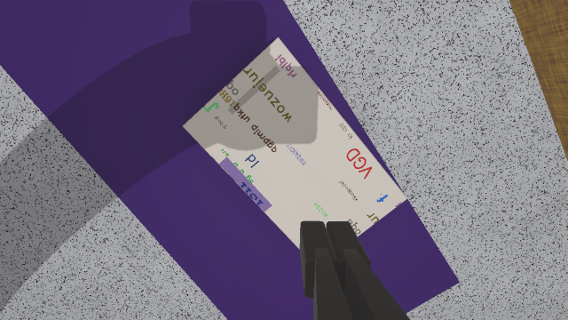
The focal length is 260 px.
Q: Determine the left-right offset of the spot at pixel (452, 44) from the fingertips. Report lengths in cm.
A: It's 15.7 cm to the right.
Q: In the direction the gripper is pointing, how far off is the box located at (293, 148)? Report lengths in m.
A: It's 0.151 m.
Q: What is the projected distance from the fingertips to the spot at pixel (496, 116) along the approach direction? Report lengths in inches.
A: Around 7.6 in to go.
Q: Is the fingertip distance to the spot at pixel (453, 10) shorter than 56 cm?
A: yes
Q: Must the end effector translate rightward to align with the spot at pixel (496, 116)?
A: yes
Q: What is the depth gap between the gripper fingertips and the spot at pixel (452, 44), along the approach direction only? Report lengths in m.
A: The spot at pixel (452, 44) is 0.193 m ahead.
